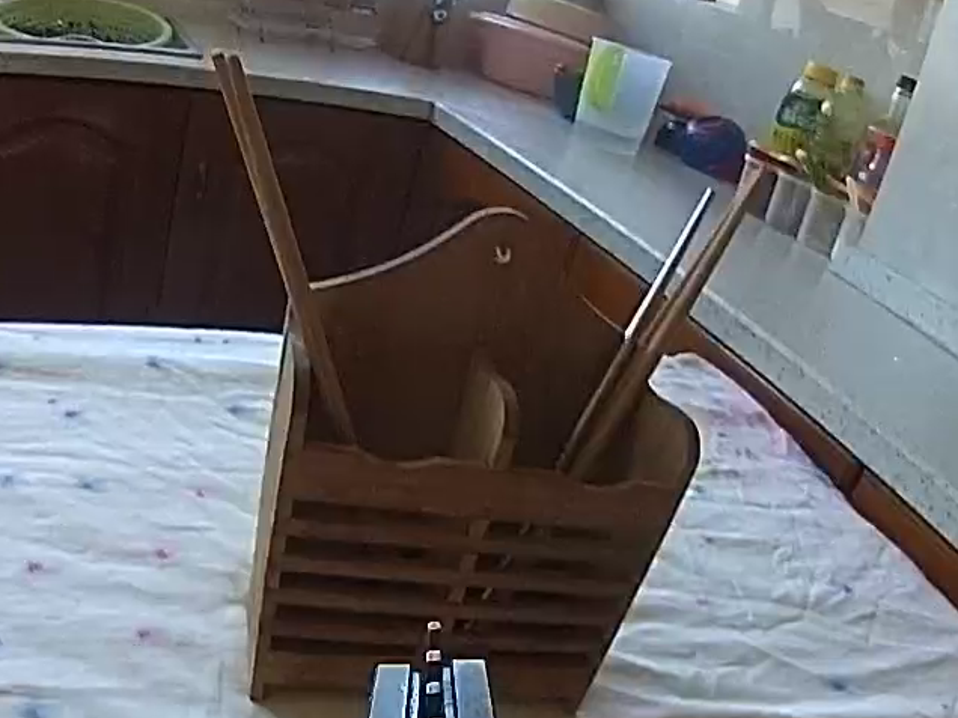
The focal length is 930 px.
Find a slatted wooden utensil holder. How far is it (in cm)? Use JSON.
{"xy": [467, 351], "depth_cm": 35.2}
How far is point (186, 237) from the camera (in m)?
1.319
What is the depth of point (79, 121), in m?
1.169
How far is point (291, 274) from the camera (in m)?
0.290
